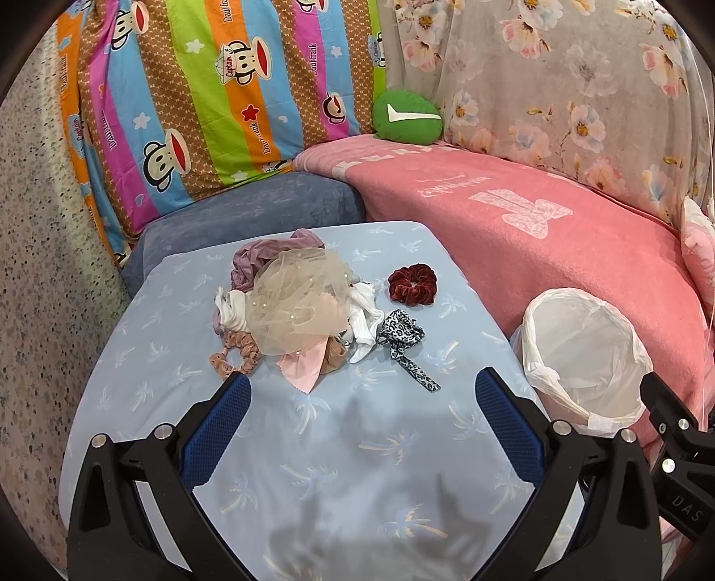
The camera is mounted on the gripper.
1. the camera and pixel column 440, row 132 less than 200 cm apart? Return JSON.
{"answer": true}
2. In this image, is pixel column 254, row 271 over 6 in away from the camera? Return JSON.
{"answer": true}
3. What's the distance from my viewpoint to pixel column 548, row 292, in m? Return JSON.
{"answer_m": 0.368}
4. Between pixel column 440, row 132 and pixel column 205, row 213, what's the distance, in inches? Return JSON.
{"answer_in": 44.6}
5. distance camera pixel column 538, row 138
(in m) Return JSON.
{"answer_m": 0.806}
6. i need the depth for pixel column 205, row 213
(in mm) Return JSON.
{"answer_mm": 797}
